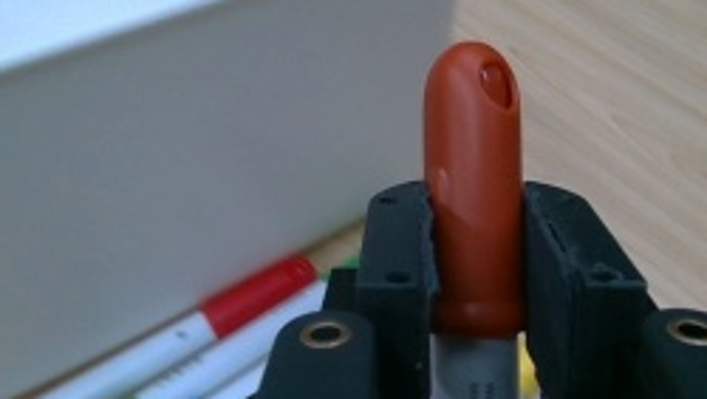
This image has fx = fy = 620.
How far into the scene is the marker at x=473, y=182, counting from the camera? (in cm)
9.2 cm, roughly.
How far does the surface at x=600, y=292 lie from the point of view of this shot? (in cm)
Around 6.9 cm.
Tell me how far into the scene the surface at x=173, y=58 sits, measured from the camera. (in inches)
That's 6.2 in.
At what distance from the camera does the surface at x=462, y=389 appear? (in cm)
It's about 9.1 cm away.
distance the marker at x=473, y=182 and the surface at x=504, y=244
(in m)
About 0.011 m, straight-line.
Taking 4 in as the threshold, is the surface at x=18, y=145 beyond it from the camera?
yep
